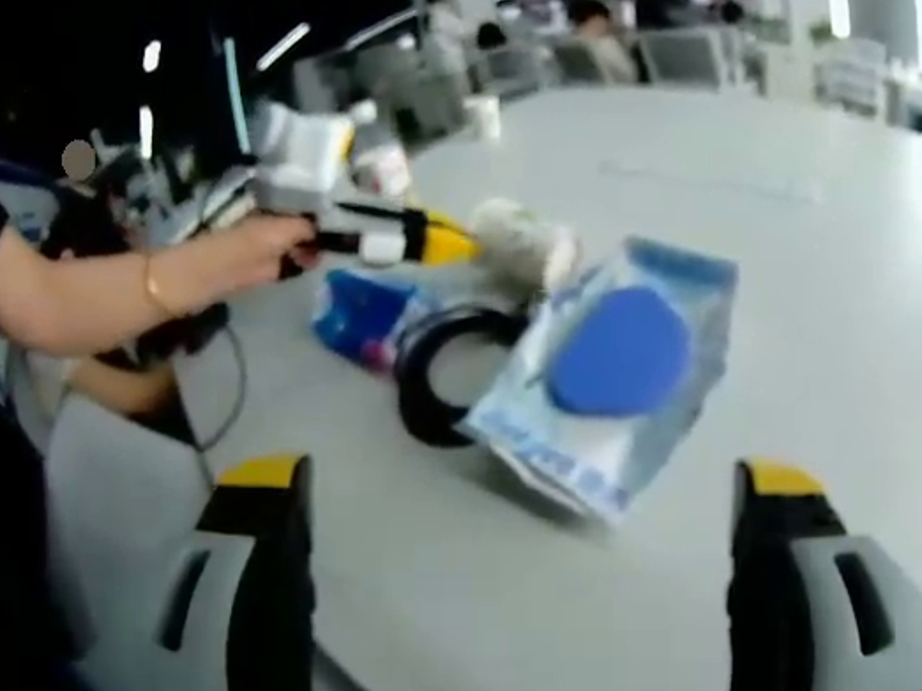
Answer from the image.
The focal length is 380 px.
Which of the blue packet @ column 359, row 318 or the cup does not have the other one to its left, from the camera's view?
The blue packet
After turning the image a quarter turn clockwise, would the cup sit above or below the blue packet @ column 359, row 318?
Below
